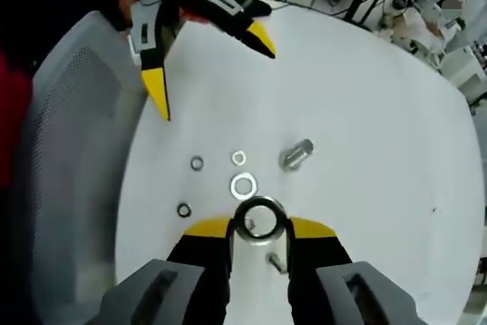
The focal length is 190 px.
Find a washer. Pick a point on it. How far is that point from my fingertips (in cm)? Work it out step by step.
Where the fingertips would meet: pixel (258, 222), depth ≈ 12.5 cm
Washer: pixel (248, 176), depth ≈ 24.5 cm
Ahead = object depth - fingertip depth = 24.5 - 12.5 = 12.0 cm
Right of the fingertips ≈ -0.8 cm
Down from the fingertips ≈ -0.8 cm
Distance = √(ahead² + right² + down²) = √(12.0² + (-0.8)² + (-0.8)²) = 12.1 cm
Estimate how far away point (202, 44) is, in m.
0.320
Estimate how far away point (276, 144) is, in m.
0.266
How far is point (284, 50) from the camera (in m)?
0.336
